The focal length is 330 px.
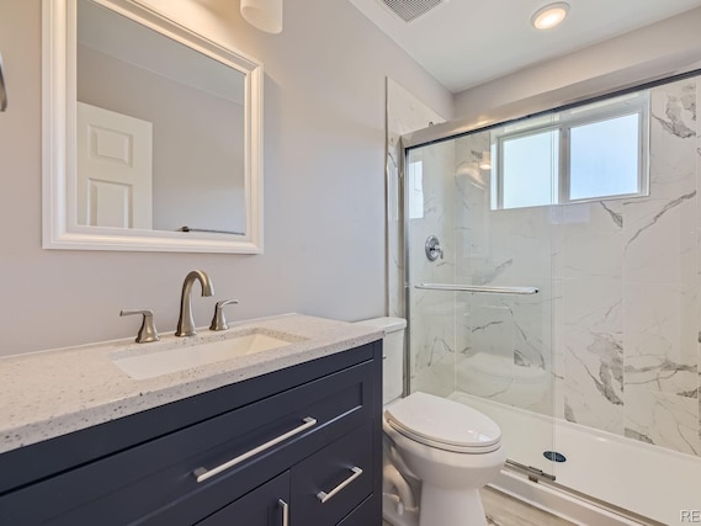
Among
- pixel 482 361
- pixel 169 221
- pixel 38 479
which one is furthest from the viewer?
pixel 482 361

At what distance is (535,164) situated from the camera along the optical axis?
80.3 inches

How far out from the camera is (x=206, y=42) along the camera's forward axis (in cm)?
114

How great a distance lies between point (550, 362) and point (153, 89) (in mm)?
2465

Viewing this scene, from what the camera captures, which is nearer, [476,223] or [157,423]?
[157,423]

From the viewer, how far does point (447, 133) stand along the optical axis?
1.88 metres

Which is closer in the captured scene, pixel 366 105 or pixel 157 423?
pixel 157 423

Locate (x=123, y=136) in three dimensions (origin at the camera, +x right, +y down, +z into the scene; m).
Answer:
(-0.67, -0.38, 1.01)

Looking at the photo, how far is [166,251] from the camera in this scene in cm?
106

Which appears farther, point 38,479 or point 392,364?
point 392,364

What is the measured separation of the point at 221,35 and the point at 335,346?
1.16m

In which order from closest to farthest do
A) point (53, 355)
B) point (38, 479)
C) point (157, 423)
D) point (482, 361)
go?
point (38, 479)
point (157, 423)
point (53, 355)
point (482, 361)

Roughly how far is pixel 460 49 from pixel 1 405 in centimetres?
247

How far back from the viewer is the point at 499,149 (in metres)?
2.05

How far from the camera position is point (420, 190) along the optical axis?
6.96ft

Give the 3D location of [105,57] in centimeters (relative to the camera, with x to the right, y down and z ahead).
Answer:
(-70, -59, 97)

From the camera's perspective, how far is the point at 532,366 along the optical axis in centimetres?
204

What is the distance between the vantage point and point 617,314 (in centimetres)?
190

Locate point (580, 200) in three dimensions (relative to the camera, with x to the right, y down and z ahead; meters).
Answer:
(1.47, -0.40, 2.02)

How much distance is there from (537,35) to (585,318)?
173 centimetres

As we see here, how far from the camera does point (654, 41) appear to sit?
5.73 ft

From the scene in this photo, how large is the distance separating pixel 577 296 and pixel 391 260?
1236 millimetres

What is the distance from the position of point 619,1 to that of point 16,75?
96.7 inches
